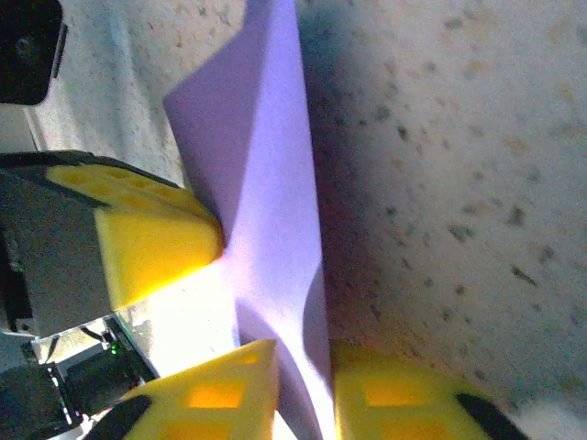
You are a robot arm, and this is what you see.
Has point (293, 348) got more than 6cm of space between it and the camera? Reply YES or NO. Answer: YES.
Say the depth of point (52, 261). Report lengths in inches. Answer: About 4.5in.
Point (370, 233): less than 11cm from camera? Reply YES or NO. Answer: YES.
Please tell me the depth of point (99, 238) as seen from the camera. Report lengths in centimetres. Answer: About 10.9cm.
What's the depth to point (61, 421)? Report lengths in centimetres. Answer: About 36.0cm.
